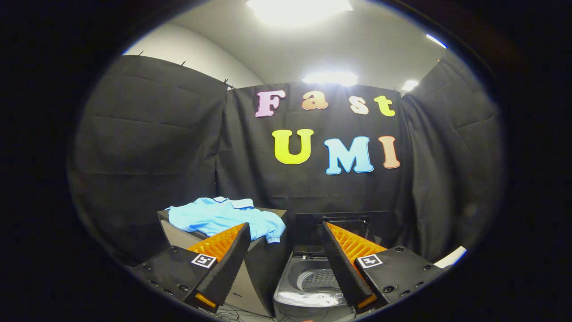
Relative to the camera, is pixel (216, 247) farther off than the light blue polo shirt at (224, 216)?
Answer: no
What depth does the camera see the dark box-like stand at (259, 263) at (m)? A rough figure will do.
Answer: 0.27 meters
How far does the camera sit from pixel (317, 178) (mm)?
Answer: 1047 millimeters
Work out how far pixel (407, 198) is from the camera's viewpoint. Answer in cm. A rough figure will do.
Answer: 83 centimeters
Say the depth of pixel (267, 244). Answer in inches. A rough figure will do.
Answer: 12 inches
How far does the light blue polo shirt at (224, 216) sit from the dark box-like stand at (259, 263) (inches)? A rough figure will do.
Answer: 7 inches
